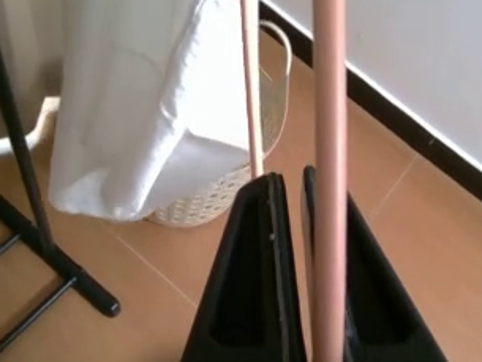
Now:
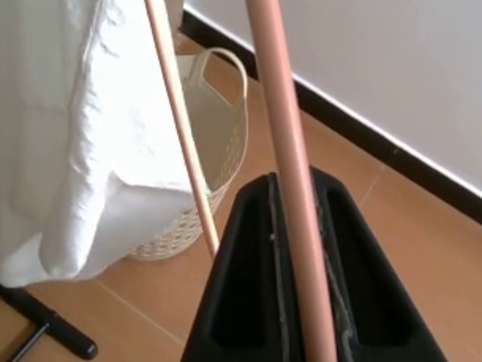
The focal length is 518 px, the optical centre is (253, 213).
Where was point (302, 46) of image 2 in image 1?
[348, 26]
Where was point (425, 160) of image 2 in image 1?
[461, 153]
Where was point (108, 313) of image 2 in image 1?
[133, 274]
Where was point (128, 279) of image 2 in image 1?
[154, 242]
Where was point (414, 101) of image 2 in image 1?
[457, 92]
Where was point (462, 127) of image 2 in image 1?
out of view
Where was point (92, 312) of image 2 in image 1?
[118, 271]
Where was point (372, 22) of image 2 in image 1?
[422, 7]
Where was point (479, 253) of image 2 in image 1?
out of view
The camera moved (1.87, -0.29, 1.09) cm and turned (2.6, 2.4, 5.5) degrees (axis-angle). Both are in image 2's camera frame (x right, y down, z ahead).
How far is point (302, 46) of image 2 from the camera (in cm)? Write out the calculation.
In image 1: (348, 26)
Lens distortion: small
Without the rotation = (348, 26) rotated by (-2.6, -2.4, -5.5) degrees = (308, 46)
Shift in x = 308 - 302 = 6 px, too small to triangulate
Depth ≈ 150.5 cm
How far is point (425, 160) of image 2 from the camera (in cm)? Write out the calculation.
In image 1: (461, 153)
Lens distortion: small
Without the rotation = (461, 153) rotated by (-2.6, -2.4, -5.5) degrees = (430, 159)
Shift in x = 430 - 425 = 5 px, too small to triangulate
Depth ≈ 155.8 cm
